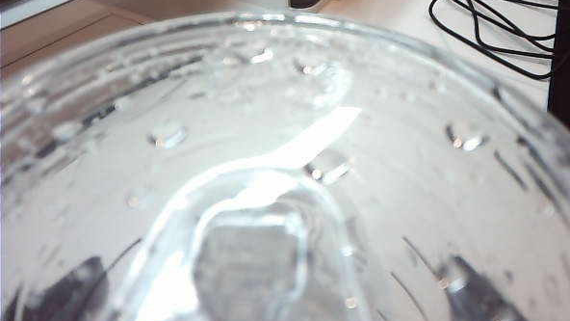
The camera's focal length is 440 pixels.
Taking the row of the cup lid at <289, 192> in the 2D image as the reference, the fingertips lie below it.
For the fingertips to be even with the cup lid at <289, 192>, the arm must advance 4 in.
